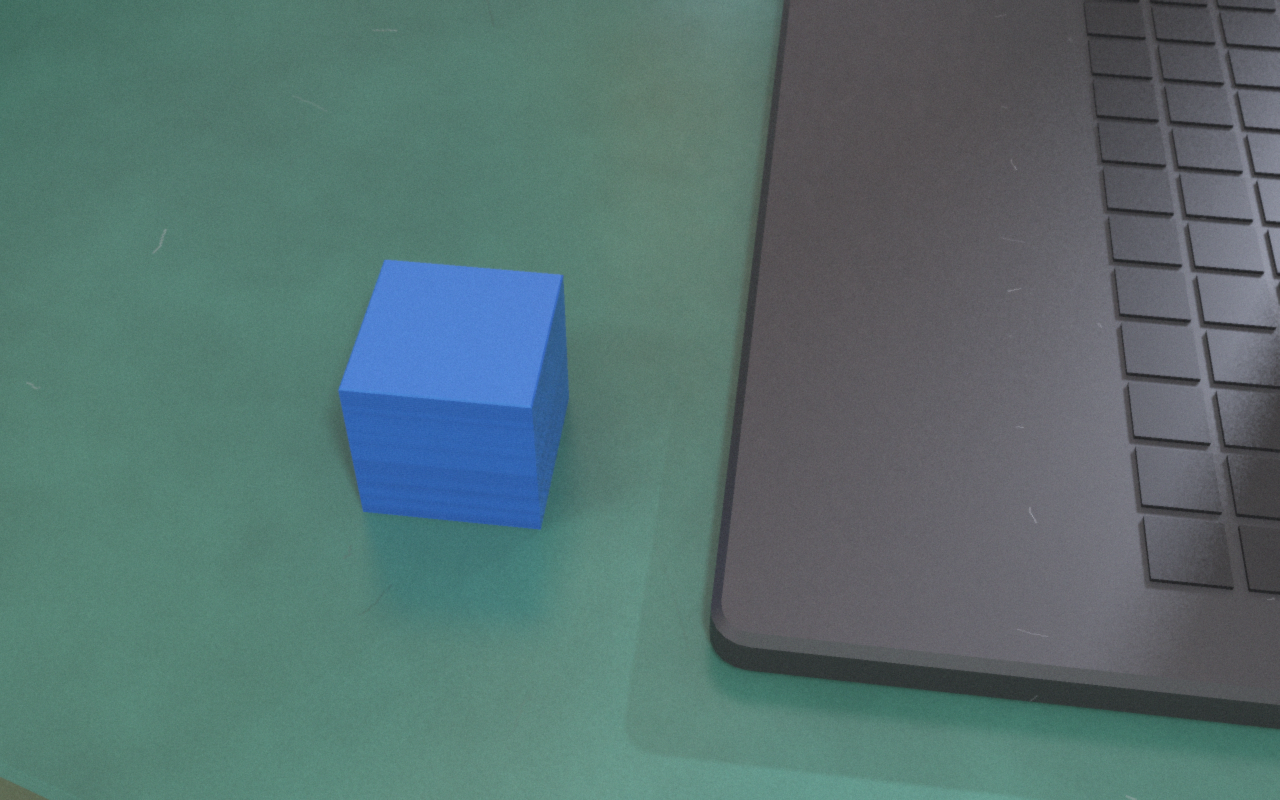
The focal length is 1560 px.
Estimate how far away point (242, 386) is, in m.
0.36
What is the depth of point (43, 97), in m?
0.44
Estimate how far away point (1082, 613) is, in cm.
30.3
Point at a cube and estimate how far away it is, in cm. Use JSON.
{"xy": [458, 393], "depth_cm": 30.6}
